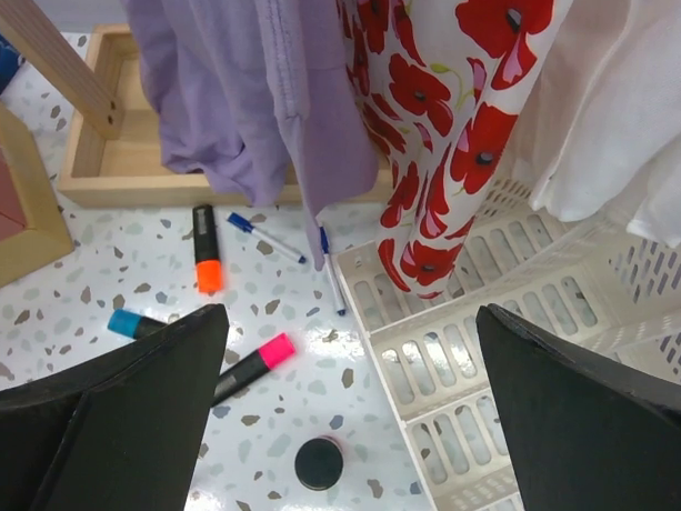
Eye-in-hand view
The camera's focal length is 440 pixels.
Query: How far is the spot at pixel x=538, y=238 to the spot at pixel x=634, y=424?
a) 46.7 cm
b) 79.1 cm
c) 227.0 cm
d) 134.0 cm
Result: a
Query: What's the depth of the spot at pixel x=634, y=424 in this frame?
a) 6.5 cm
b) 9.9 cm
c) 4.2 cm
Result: a
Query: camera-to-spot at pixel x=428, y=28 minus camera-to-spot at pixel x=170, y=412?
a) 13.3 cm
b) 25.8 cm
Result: a
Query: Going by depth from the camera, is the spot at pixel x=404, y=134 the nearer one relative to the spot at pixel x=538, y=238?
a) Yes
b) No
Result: a
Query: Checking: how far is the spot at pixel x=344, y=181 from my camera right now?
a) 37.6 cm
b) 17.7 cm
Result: a
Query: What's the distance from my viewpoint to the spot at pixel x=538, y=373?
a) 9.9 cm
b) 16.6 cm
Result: a
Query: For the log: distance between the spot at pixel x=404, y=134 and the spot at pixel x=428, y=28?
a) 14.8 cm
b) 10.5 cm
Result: a
